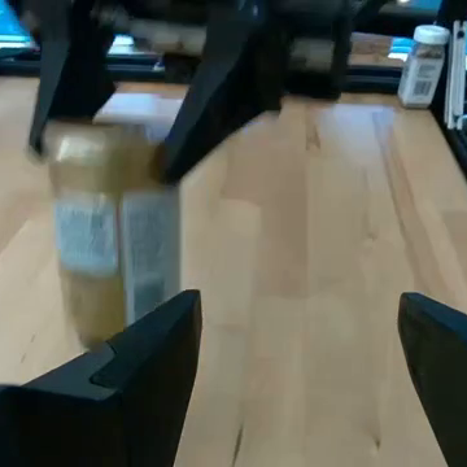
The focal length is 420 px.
Query: In this wrist-camera image, is the lid farther from the camera than the small white-capped bottle or closer to it?
A: farther B: closer
Result: B: closer
Query: Looking at this image, is the small white-capped bottle too wide for a gripper whose fingers open to 10cm?
A: Yes B: No
Result: B: No
Query: The lid stays put; if you carried the small white-capped bottle there, would you move it right or left across the image?
A: right B: left
Result: B: left
Query: In the frame, which way do you look from the lid to find the small white-capped bottle: down or up?
A: down B: up
Result: B: up
